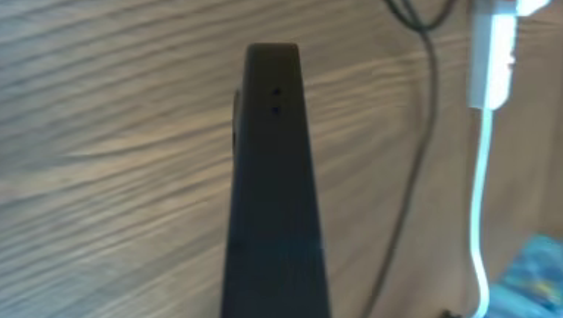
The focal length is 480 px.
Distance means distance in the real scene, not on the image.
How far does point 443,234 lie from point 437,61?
0.217 metres

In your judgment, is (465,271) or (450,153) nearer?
(450,153)

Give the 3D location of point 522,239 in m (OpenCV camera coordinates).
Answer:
(0.436, 0.145, 0.856)

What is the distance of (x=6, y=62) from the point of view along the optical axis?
191 mm

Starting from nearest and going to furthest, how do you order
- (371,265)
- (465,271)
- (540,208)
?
(371,265) → (465,271) → (540,208)

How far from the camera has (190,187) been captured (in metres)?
0.271

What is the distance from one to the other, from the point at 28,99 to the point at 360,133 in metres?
0.255

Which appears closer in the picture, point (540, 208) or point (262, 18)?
point (262, 18)

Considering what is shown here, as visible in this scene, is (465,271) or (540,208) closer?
(465,271)

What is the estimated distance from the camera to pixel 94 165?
22.7cm

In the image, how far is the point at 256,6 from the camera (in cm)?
28.3

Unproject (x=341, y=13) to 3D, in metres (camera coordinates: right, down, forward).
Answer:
(0.042, -0.101, 0.342)

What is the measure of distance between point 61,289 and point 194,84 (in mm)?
123

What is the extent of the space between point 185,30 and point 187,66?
19 mm

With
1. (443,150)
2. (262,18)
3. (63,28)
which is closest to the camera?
(63,28)

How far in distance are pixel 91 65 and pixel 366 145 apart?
0.801 ft

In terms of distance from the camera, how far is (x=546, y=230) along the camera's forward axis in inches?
36.35

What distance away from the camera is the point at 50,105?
207 millimetres

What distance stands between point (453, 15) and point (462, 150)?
6.40 inches

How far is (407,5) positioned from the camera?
405mm

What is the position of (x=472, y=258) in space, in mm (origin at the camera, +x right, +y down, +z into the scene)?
(269, 140, 666)

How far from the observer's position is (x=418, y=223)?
510 millimetres

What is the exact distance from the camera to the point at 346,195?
39.4cm
